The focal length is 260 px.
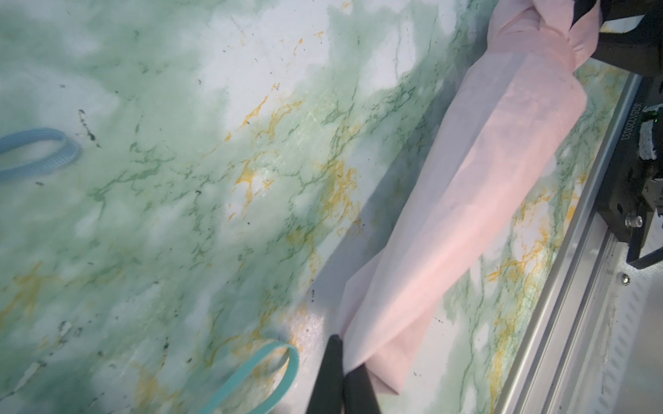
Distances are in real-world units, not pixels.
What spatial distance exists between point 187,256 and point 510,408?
232mm

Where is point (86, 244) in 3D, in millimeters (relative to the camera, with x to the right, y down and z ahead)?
(-96, 14, 105)

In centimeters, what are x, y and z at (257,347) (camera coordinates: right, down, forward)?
(-3.5, 6.3, 12.7)

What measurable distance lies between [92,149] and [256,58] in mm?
79

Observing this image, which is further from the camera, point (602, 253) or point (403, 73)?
point (602, 253)

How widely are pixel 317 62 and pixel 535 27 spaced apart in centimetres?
11.8

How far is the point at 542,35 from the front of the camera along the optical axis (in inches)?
5.18

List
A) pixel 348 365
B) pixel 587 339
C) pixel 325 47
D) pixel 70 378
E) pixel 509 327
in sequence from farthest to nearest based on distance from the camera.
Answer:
pixel 587 339, pixel 509 327, pixel 325 47, pixel 70 378, pixel 348 365

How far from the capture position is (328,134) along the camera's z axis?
0.140 meters

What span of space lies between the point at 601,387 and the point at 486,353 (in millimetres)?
139

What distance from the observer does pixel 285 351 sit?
0.433 feet

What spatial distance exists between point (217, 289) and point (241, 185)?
4.6 cm

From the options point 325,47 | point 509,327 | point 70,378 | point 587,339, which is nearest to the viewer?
point 70,378

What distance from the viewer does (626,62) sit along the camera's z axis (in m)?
0.142

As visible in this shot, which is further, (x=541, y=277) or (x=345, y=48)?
(x=541, y=277)

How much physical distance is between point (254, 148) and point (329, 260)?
0.066 m

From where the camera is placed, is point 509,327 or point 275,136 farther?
point 509,327

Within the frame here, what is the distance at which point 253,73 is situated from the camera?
12.7 centimetres

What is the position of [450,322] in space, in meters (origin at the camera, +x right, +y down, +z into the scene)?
(0.077, 0.070, 0.168)

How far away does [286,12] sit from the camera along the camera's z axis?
13.3cm

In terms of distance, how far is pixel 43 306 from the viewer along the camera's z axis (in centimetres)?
10.1

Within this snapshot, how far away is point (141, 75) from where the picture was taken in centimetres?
11.1

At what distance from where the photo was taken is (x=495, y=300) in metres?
0.182
